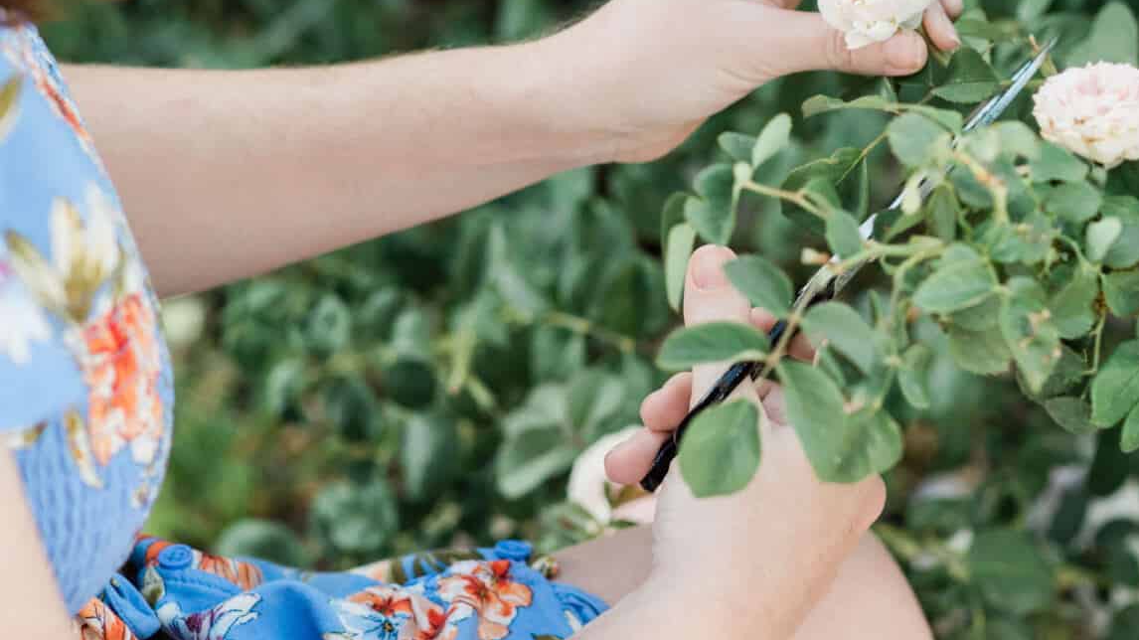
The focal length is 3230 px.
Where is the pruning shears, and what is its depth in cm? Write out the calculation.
Position in the image: (840, 275)
Edge pixels: (642, 485), (1050, 44)
Size in the image = sqrt((1050 - 642)^2 + (485 - 44)^2) = 601 px
Actual size: about 21.0 cm
Distance from the camera = focal length * actual size / size in the image = 3230 * 21.0 / 601 = 112.9 cm
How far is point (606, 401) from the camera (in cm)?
153.6
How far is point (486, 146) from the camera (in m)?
1.319
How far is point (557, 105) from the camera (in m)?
1.295
